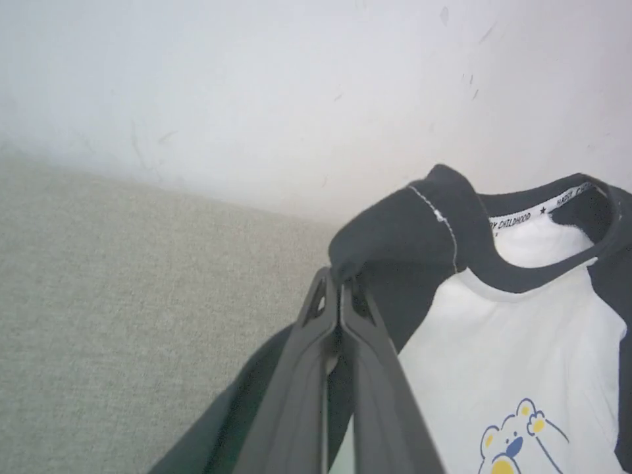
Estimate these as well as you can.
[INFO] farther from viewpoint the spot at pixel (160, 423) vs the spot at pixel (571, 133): The spot at pixel (571, 133).
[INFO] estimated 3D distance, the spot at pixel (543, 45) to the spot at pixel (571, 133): 0.17m.
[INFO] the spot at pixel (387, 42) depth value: 0.37m.
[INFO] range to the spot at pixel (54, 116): 0.42m.
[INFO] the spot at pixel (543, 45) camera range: 0.38m.
